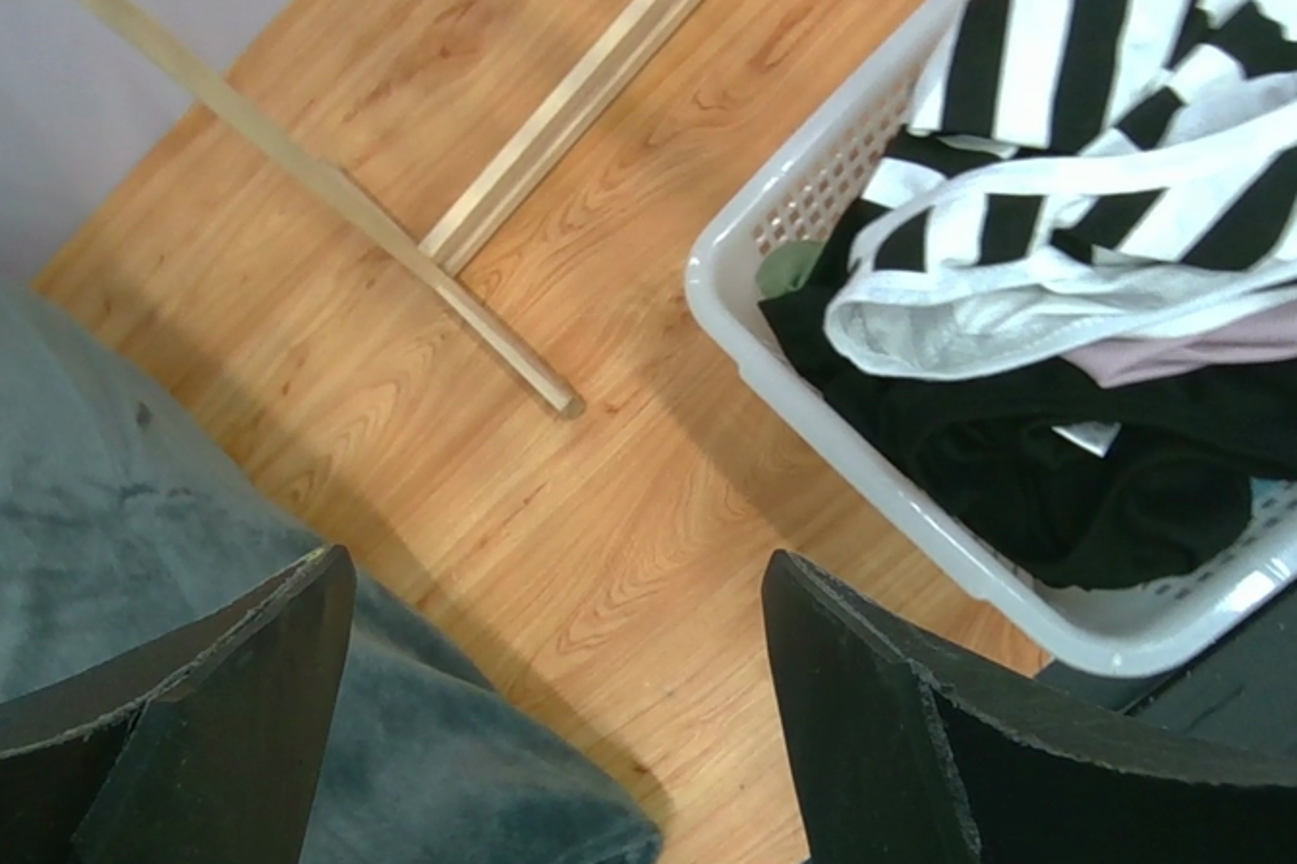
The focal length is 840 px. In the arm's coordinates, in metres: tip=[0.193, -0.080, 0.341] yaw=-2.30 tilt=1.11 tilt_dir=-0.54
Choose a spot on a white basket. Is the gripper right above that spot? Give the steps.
White basket: pixel (1125, 633)
Where the gripper would land: (772, 614)
Error right in the picture ≈ 0.144 m
Error up in the picture ≈ -0.010 m
Picture right, in the arm's axes = (cos(yaw), sin(yaw)) = (cos(-2.30), sin(-2.30)) = (-0.666, -0.746)
Picture up, in the arm's axes = (-sin(yaw), cos(yaw)) = (0.746, -0.666)
Move = error right × picture right + error up × picture up = 0.144 × (-0.666, -0.746) + (-0.010) × (0.746, -0.666) = (-0.103, -0.101) m
Target = tip + move = (0.193, -0.080) + (-0.103, -0.101) = (0.090, -0.181) m
Distance to move = √((-0.103)² + (-0.101)²) = 0.144 m
Lined up (within 0.02 m)? 0.144 ≥ 0.02, so no
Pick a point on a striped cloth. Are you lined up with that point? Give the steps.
Striped cloth: pixel (1120, 192)
Where the gripper would land: (772, 614)
Error right in the picture ≈ 0.140 m
Error up in the picture ≈ 0.139 m
Picture right, in the arm's axes = (cos(yaw), sin(yaw)) = (cos(-2.30), sin(-2.30)) = (-0.666, -0.746)
Picture up, in the arm's axes = (-sin(yaw), cos(yaw)) = (0.746, -0.666)
Move = error right × picture right + error up × picture up = 0.140 × (-0.666, -0.746) + 0.139 × (0.746, -0.666) = (0.010, -0.197) m
Target = tip + move = (0.193, -0.080) + (0.010, -0.197) = (0.203, -0.277) m
Distance to move = √(0.010² + (-0.197)²) = 0.197 m
Lined up (within 0.02 m)? 0.197 ≥ 0.02, so no
